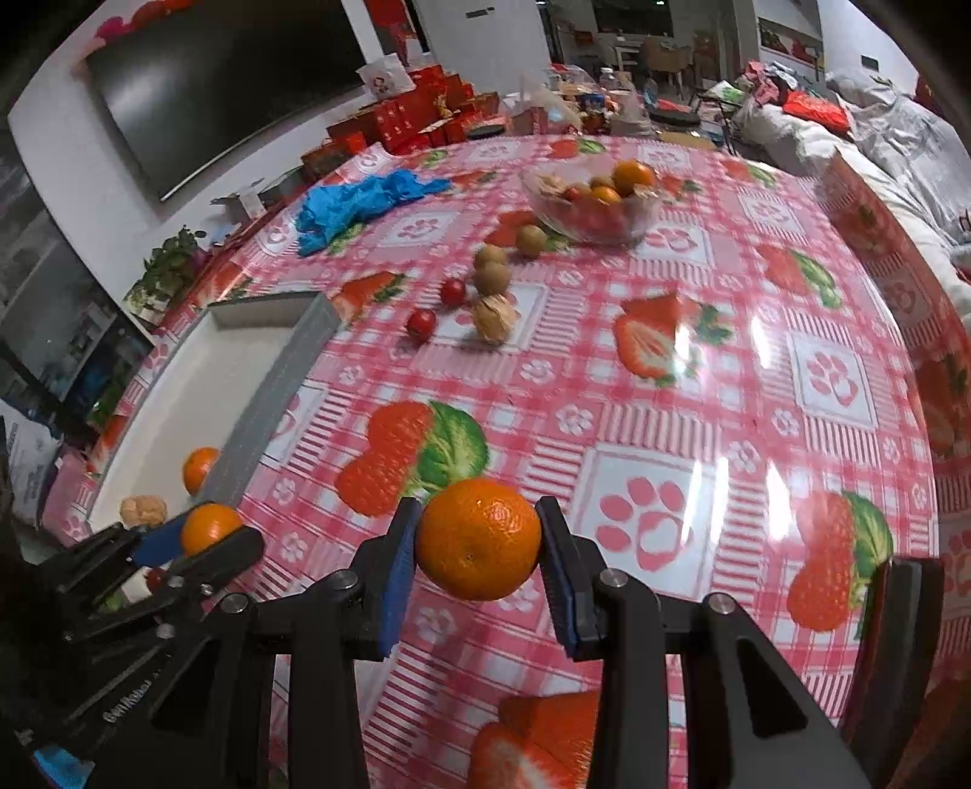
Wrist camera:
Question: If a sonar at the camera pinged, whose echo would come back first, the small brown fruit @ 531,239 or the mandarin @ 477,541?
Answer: the mandarin

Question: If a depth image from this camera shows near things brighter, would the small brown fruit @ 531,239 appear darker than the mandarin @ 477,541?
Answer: yes

